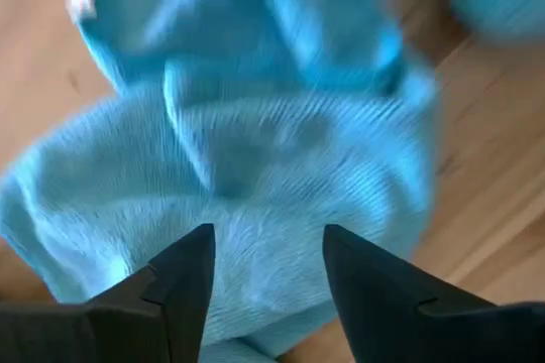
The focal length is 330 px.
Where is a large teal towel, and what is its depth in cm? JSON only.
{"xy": [259, 136], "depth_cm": 12.8}
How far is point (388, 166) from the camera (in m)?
0.125
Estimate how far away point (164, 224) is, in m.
0.134
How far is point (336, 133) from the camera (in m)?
0.126
